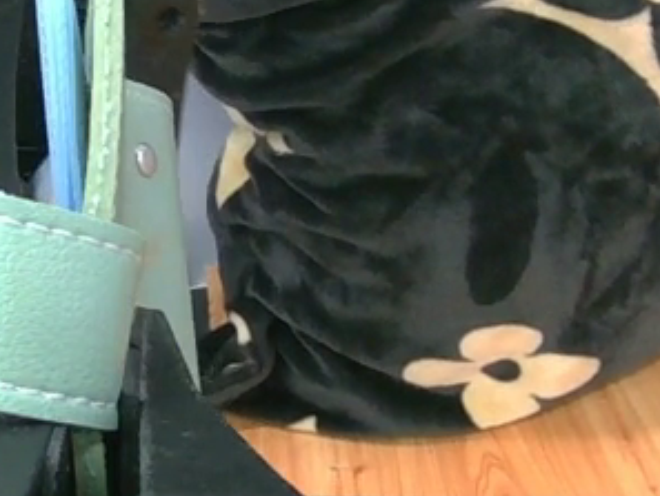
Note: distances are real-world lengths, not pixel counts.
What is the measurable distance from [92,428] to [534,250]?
17.51 inches

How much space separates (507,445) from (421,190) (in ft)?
0.662

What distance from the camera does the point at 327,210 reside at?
1.776ft

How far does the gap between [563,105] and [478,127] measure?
0.040m

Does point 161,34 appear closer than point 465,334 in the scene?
Yes

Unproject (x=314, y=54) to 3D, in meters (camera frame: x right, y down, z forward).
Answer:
(-0.009, -0.097, 0.484)

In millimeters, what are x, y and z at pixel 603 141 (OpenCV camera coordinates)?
(131, -53, 500)

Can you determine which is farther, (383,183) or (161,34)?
(383,183)

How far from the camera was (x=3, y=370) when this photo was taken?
0.095 meters

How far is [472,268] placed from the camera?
53.7 centimetres

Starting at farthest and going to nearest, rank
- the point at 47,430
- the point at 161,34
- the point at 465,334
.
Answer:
the point at 465,334 > the point at 161,34 > the point at 47,430

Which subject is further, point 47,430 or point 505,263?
point 505,263

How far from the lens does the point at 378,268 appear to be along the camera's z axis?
1.817 ft

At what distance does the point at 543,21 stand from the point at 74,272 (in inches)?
15.78

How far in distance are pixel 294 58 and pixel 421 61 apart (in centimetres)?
6.3

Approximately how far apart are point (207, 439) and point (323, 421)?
0.559 meters

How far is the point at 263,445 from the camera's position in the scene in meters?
0.646

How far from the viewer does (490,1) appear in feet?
1.492

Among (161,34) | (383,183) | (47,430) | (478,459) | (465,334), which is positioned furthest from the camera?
(478,459)

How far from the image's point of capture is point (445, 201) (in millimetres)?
514

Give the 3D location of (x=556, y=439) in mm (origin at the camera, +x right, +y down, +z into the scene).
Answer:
(135, 117, 628)

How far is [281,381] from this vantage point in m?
0.645

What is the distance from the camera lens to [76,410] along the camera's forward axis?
0.099 meters
